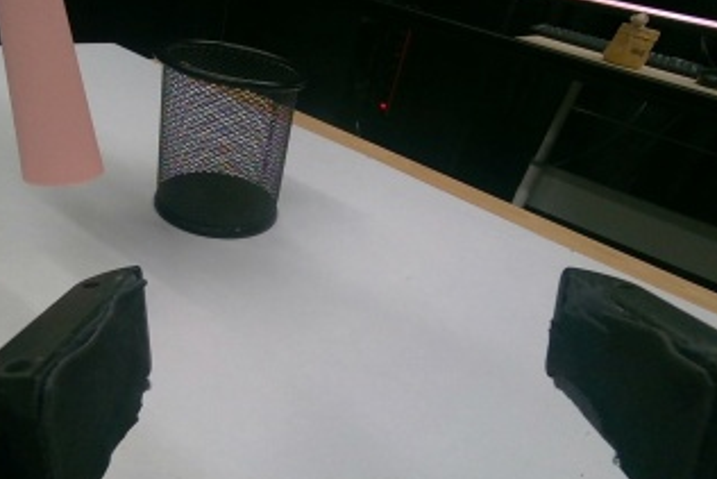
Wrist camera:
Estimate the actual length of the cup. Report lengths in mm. 124mm
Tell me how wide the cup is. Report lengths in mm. 75mm
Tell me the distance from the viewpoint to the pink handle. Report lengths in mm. 175mm
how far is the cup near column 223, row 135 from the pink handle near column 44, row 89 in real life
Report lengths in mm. 111mm
